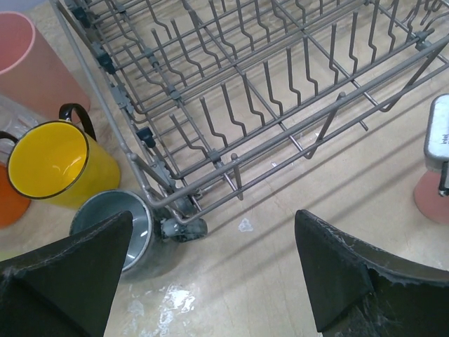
If the end effector travels 0.11 m straight along where it's pointed, does it stop short of the yellow mug @ column 52, row 165?
Options: No | Yes
Yes
What is the remaining forward travel for the fingers to reach the grey cup @ column 160, row 254?
Options: 0.07 m | 0.02 m | 0.03 m | 0.04 m
0.04 m
The grey cup @ column 160, row 254 on the left side of the tool?
Options: Yes | No
Yes
Work out how far the gripper fingertips are from the pink tumbler @ column 28, row 67.
Options: 0.28 m | 0.59 m
0.28 m
Is the yellow mug @ column 52, row 165 positioned to the left or right of the gripper in this frame?
Options: right | left
left
